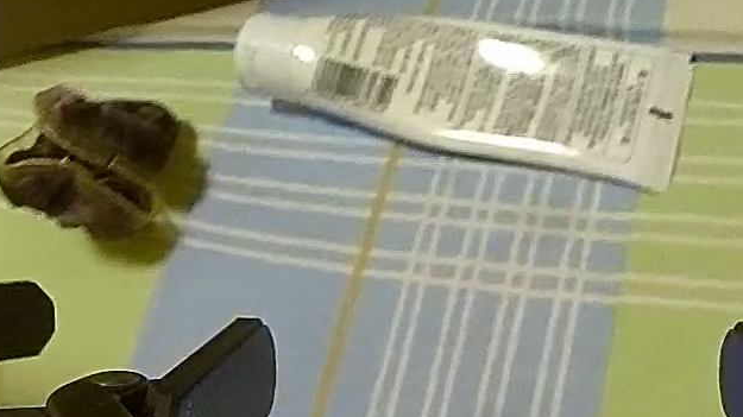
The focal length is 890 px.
The white tube is how far from the camera?
(A) 125 mm
(B) 29 mm
(C) 261 mm
(D) 60 mm
C
